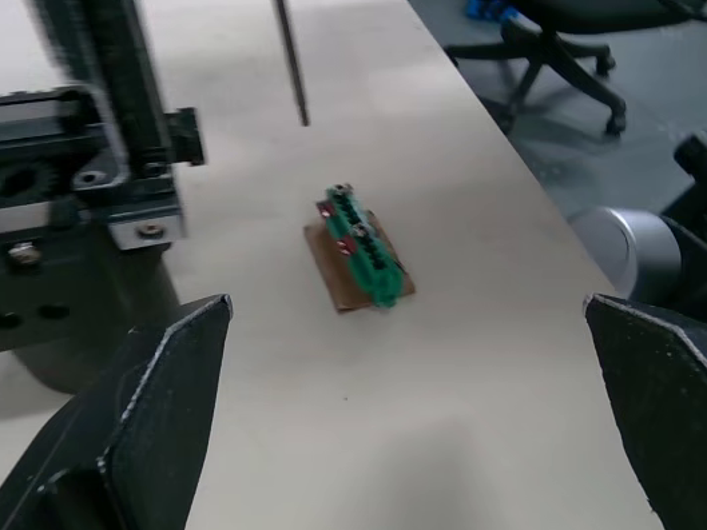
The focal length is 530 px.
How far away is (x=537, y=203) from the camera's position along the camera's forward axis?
0.21 meters

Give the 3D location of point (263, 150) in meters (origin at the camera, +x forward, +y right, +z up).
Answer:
(0.230, -0.039, 0.050)

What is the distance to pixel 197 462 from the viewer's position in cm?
8.3

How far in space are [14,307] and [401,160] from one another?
0.16 m

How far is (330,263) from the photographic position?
188 millimetres

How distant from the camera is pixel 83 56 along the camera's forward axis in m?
0.10

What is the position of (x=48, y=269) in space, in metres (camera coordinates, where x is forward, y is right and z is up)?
(0.103, -0.059, -0.001)

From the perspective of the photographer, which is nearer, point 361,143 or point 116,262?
point 116,262

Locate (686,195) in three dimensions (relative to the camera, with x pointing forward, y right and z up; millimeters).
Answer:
(519, 336, 70)

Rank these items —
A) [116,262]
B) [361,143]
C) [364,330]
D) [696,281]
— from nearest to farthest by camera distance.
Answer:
1. [116,262]
2. [364,330]
3. [361,143]
4. [696,281]

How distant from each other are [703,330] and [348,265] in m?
0.12

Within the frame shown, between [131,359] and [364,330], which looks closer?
[131,359]

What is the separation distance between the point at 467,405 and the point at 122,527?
0.11 meters

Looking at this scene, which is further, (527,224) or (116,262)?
(527,224)

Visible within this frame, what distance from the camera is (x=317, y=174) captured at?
0.22 metres

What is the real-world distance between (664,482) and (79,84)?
0.12m

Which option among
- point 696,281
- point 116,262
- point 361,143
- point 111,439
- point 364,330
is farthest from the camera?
point 696,281

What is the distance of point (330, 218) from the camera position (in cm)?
19.1

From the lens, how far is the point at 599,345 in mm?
94

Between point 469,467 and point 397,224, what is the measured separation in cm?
9.6

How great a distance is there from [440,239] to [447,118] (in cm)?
8.1

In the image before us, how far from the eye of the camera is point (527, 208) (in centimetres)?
21.0

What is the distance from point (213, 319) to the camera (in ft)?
0.33
